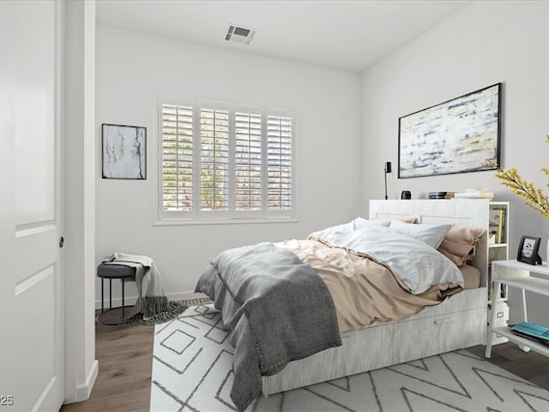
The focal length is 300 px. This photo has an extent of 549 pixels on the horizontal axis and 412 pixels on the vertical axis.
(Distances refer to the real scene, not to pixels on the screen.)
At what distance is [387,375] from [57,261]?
211 cm

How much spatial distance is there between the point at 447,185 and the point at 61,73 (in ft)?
11.5

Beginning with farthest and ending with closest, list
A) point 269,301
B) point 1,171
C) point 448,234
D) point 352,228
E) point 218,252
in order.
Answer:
point 218,252
point 352,228
point 448,234
point 269,301
point 1,171

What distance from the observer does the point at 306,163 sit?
4384 mm

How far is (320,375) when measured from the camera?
6.15ft

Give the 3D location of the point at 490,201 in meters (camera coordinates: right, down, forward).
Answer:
(1.87, -0.04, 2.65)

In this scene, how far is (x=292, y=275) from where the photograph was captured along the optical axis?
1.89m

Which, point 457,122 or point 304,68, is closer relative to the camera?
point 457,122

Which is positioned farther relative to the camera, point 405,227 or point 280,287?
point 405,227

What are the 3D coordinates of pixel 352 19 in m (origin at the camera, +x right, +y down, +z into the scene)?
(0.86, -2.05, 3.34)

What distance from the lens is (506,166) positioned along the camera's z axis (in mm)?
2759

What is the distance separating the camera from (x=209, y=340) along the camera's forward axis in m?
2.49

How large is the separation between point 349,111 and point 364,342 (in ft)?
11.7

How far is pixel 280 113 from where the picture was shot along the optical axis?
4.23 m

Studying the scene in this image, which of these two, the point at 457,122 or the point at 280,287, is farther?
the point at 457,122

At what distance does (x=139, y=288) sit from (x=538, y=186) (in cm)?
367

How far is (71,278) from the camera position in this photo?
1.69m

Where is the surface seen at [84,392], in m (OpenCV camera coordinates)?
(-1.11, 1.08, 1.73)

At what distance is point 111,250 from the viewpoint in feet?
11.1

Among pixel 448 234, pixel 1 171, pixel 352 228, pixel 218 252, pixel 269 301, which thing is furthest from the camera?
pixel 218 252

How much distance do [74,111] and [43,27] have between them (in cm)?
42

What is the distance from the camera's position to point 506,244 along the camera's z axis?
8.45 feet

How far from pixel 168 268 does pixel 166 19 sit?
283 cm
